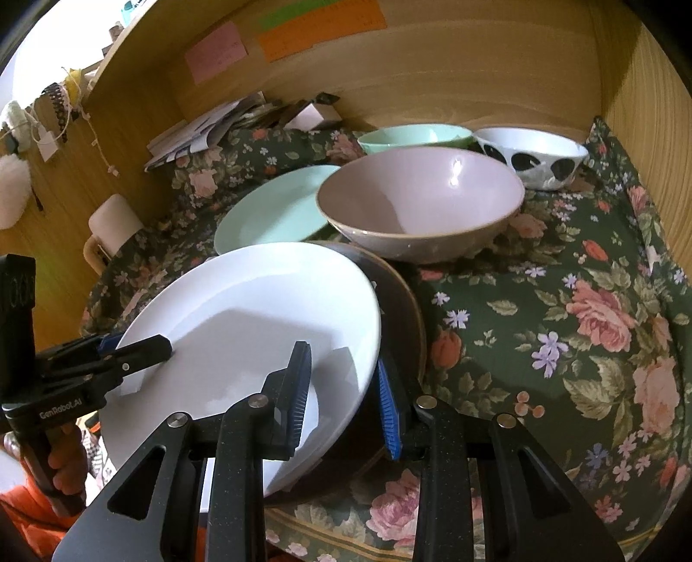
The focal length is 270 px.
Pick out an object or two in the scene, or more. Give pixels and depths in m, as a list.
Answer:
- white plate (255,320): 0.167 m
- dark plate (402,311): 0.147 m

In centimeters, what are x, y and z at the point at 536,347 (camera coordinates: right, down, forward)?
(11.0, 3.4, 11.6)

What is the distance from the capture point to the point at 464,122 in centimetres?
31.2

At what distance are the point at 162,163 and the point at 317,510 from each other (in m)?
0.495

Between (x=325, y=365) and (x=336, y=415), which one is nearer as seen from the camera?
(x=336, y=415)

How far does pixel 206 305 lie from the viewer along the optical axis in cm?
19.2

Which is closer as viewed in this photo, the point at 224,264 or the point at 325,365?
the point at 325,365

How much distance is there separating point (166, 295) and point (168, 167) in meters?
0.313

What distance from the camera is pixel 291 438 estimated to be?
67 mm

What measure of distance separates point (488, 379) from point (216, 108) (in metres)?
0.547

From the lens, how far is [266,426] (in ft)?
0.229

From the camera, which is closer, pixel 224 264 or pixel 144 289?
pixel 224 264

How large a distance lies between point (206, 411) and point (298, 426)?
0.275ft

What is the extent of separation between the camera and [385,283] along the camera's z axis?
0.534ft

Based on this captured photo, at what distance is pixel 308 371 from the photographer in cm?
10.8

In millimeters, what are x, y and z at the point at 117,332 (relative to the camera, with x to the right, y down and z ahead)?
(-310, 64, 274)

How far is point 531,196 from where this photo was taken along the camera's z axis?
0.213 metres

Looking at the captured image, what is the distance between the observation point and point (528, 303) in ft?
0.452
